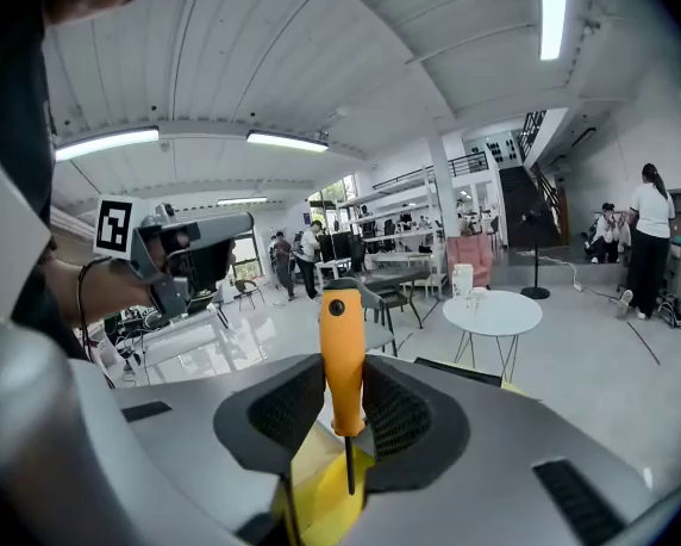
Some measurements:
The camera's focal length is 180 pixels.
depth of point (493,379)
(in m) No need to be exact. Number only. 0.27
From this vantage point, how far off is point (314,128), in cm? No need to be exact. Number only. 236
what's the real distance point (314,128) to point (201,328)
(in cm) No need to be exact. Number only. 307
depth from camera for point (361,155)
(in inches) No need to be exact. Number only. 132
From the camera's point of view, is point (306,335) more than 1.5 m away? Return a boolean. True
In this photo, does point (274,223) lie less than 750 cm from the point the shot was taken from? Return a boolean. True
